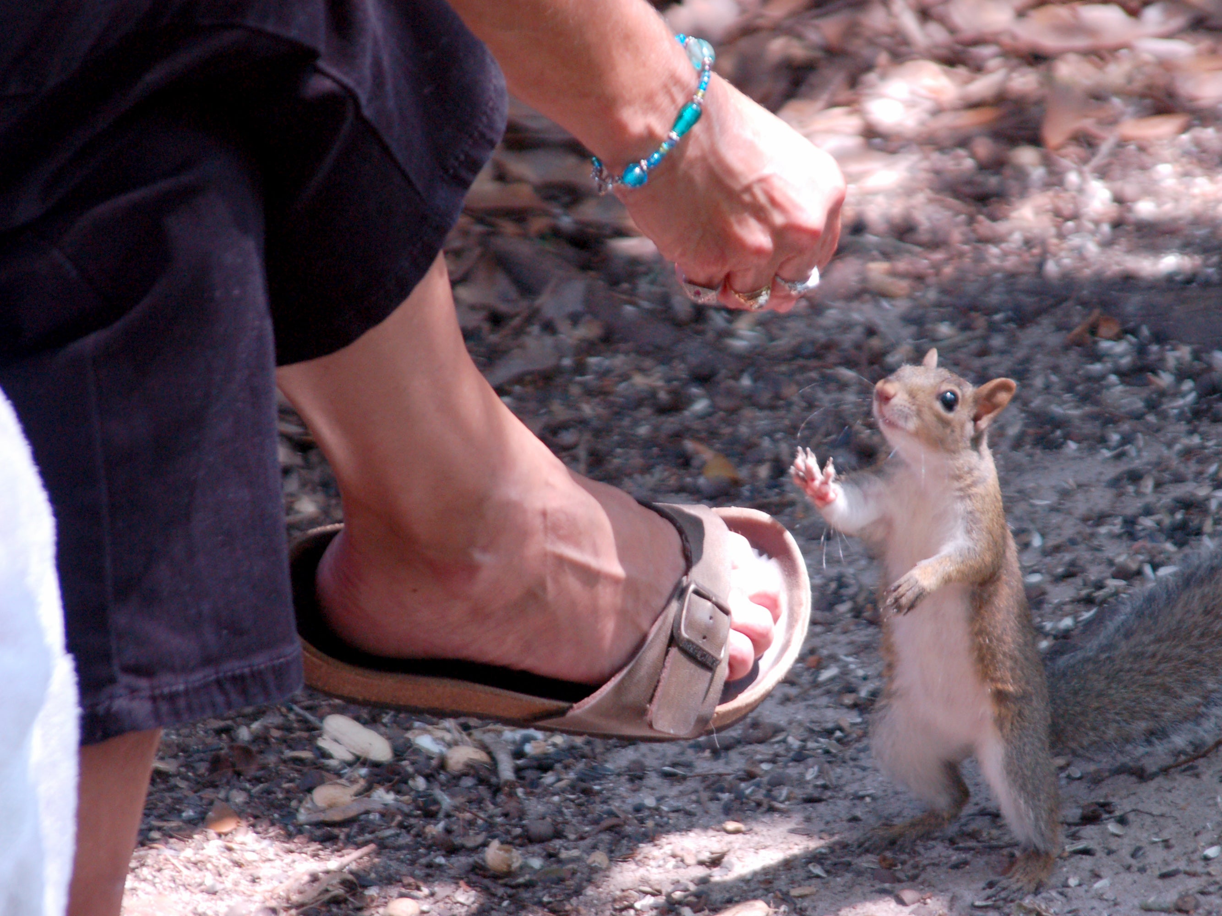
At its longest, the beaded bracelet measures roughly three inches.
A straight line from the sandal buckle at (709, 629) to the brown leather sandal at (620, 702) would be two inches long.
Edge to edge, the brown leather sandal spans four inches.
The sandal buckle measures one inch across.
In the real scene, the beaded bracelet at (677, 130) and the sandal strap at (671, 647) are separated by ten inches, point to point.
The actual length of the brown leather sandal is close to nine inches.
